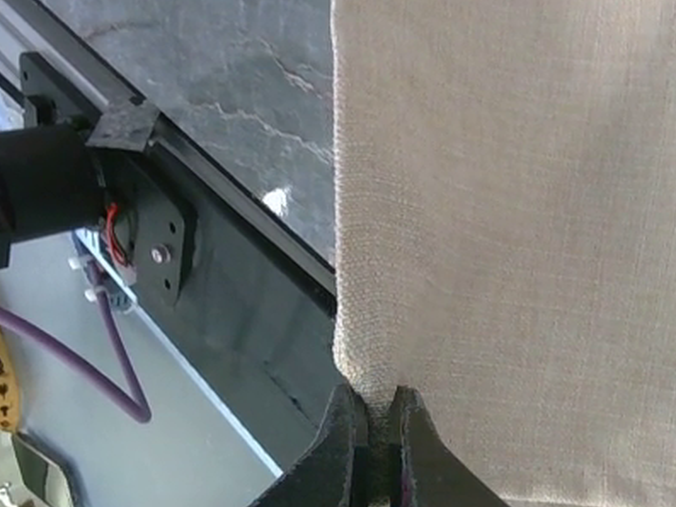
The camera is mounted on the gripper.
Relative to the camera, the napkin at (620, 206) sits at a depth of 0.180 m.
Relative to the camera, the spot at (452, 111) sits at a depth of 0.189 m.
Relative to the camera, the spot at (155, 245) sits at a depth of 0.389 m.
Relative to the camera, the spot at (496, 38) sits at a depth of 0.191 m.
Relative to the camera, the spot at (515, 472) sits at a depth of 0.194 m.
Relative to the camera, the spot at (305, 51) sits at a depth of 0.268 m.
